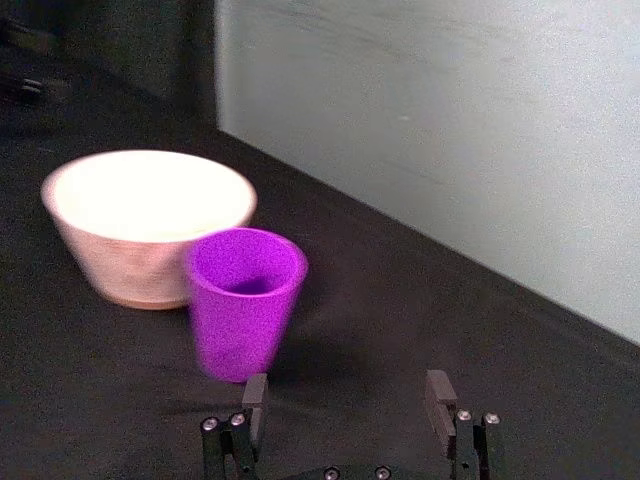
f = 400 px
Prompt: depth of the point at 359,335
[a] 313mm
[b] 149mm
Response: [a] 313mm

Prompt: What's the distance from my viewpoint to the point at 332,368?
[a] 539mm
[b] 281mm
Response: [b] 281mm

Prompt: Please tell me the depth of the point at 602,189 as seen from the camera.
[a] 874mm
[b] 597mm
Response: [b] 597mm

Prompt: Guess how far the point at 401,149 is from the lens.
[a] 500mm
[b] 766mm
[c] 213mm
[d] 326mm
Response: [b] 766mm

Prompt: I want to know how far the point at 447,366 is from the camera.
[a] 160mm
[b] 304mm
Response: [b] 304mm

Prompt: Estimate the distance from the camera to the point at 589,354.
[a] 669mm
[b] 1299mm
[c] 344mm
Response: [c] 344mm

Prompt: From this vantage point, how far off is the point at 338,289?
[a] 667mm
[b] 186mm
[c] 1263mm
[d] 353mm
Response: [d] 353mm

